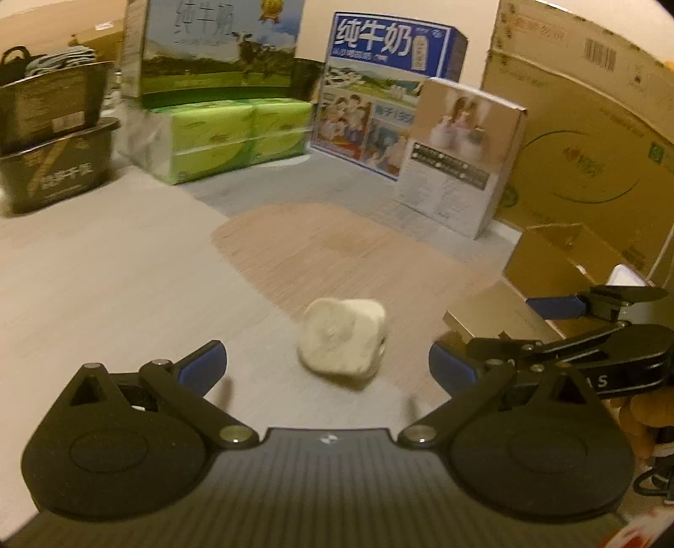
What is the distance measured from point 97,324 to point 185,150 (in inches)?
9.65

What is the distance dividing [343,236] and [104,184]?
0.330 m

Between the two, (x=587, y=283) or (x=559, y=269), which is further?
(x=559, y=269)

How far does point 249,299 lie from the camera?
22.7 centimetres

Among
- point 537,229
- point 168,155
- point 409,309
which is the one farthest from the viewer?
point 168,155

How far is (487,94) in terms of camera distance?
0.325m

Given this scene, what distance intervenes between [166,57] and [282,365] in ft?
1.289

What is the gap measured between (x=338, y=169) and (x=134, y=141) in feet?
1.074

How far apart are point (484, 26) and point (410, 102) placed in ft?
1.939

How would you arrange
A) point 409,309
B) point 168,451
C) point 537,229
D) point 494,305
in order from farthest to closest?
1. point 537,229
2. point 409,309
3. point 494,305
4. point 168,451

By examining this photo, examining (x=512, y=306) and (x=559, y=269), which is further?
(x=559, y=269)

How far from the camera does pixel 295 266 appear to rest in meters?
0.268

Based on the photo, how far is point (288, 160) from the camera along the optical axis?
19.35 inches

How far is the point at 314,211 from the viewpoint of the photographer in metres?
0.356

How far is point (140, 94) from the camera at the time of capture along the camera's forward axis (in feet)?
1.001

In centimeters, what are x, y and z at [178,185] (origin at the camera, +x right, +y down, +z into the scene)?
(-19.1, -10.4, 36.0)

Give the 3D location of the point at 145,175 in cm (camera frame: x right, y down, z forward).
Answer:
(-25.4, -12.7, 37.1)

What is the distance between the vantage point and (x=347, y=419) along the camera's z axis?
6.40 inches

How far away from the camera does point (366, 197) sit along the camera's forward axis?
0.417 meters

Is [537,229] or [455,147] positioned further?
[455,147]

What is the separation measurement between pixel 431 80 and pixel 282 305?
1.067 ft

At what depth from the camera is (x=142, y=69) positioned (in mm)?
285

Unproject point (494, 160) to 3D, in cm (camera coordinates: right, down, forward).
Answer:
(19.9, -12.7, 32.3)
